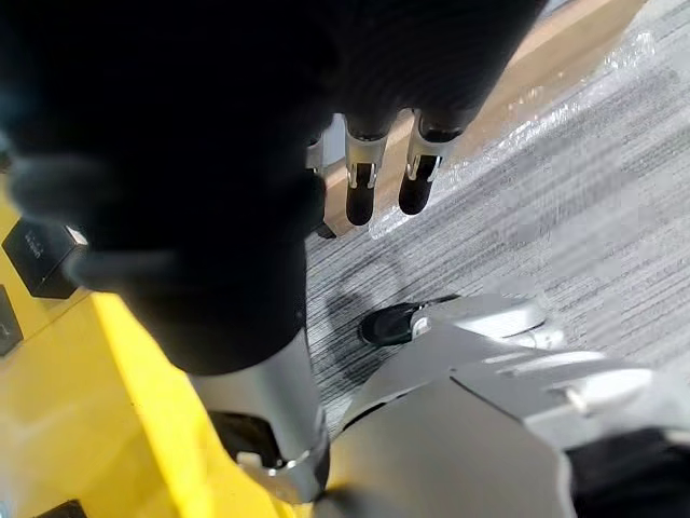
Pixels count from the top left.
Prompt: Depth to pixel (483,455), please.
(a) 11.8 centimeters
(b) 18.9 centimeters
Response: (a)

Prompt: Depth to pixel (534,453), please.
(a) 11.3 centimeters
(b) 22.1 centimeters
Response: (a)

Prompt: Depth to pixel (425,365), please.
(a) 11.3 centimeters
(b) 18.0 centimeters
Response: (b)

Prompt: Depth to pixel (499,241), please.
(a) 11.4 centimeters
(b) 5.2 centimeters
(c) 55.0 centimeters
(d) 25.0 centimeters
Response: (c)

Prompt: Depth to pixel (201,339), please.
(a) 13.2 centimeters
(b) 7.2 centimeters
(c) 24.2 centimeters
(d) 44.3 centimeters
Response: (b)

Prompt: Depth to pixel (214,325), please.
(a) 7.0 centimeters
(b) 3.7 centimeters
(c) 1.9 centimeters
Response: (a)

